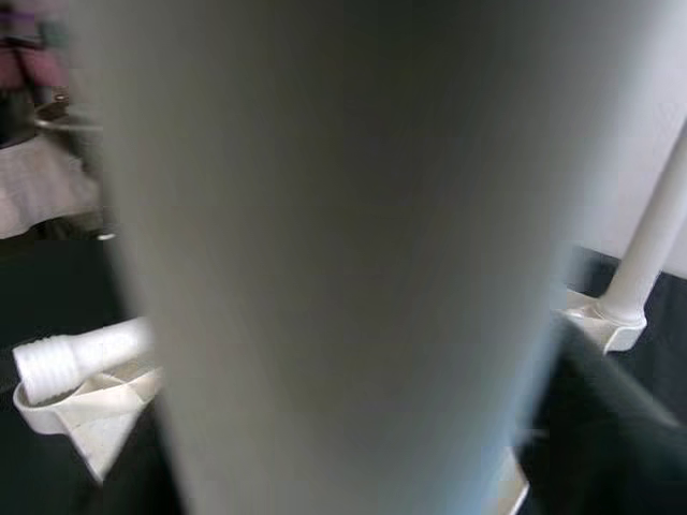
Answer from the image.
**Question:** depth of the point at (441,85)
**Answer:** 49 millimetres.

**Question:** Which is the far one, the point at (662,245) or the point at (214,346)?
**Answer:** The point at (662,245).

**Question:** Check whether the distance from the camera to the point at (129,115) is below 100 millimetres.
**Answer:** Yep.

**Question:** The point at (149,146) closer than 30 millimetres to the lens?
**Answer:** Nope.

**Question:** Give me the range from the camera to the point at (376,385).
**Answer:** 57 millimetres.

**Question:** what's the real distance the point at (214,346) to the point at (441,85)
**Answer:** 45 millimetres.

